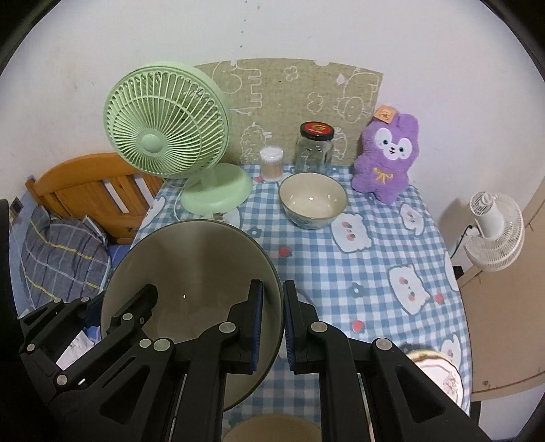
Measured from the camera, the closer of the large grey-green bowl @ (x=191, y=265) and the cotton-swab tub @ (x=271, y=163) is the large grey-green bowl.
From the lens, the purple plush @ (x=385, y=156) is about 380mm away.
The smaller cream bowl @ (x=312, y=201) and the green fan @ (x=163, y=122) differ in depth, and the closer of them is the green fan.
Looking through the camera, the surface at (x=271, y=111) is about 416mm away.
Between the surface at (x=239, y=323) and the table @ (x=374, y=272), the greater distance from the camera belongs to the table @ (x=374, y=272).
